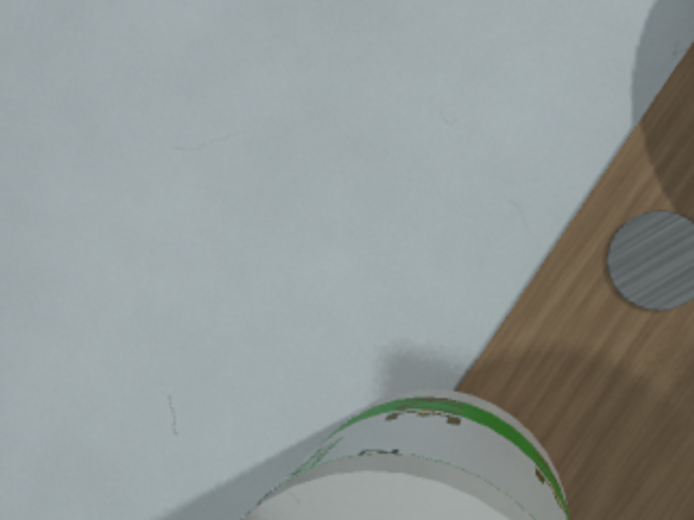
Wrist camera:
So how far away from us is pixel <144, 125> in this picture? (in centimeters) 25.9 centimeters
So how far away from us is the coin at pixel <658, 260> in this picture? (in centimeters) 22.9 centimeters
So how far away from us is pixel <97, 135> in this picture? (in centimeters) 26.2 centimeters
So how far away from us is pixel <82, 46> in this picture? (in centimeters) 26.3 centimeters
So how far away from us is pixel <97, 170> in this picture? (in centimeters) 26.2 centimeters
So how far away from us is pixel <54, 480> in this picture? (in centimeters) 26.4 centimeters
